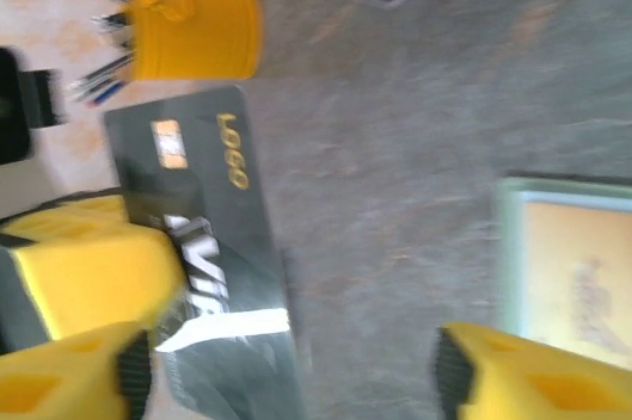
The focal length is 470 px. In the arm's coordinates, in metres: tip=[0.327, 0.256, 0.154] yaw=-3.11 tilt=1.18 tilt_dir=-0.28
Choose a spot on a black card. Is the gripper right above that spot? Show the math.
Black card: pixel (182, 149)
Going straight down, the gripper lands: right of the picture
Error right in the picture ≈ -0.026 m
Error up in the picture ≈ 0.037 m
Picture right, in the arm's axes = (cos(yaw), sin(yaw)) = (cos(-3.11), sin(-3.11)) = (-1.000, -0.032)
Picture up, in the arm's axes = (-sin(yaw), cos(yaw)) = (0.032, -1.000)
Move = error right × picture right + error up × picture up = -0.026 × (-1.000, -0.032) + 0.037 × (0.032, -1.000) = (0.027, -0.036) m
New position = tip + move = (0.327, 0.256) + (0.027, -0.036) = (0.354, 0.220) m
Distance to move = √(0.027² + (-0.036)²) = 0.045 m
Lined up (within 0.02 m)? 0.045 ≥ 0.02, so no
